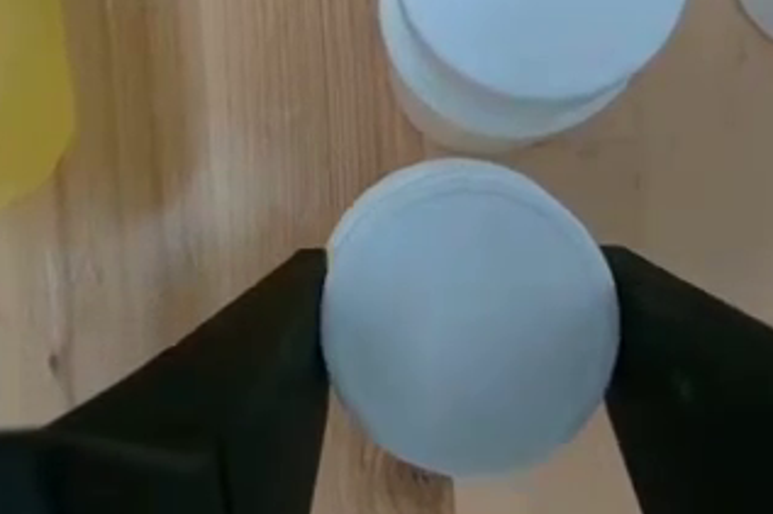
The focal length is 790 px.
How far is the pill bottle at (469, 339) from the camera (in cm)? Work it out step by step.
Actual size ≈ 3.7 cm
Edge pixels: (469, 159), (469, 476)
Size in the image = 476 − 159 = 317 px
Depth = focal length × actual size / size in the image = 790 × 3.7 / 317 = 9.2 cm
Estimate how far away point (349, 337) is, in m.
0.092
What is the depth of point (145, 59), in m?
0.167
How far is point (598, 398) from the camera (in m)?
0.091
